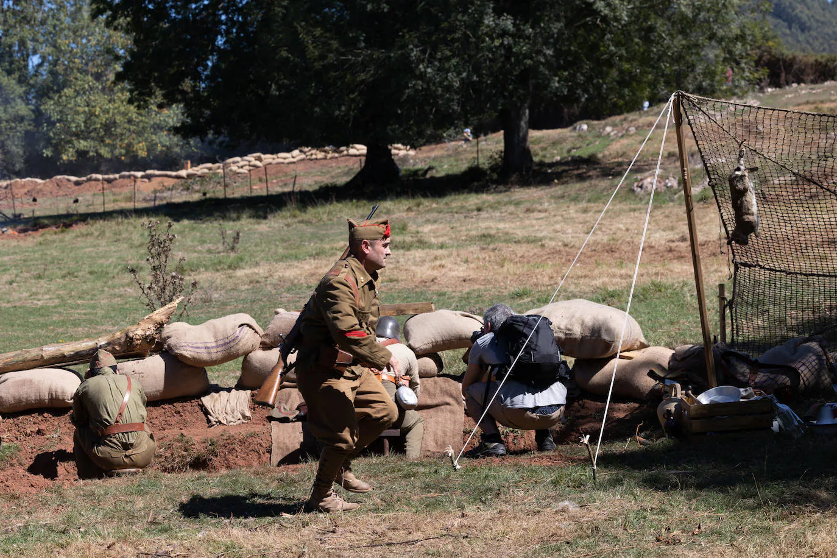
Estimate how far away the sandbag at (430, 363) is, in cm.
1518.0
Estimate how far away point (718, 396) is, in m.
11.73
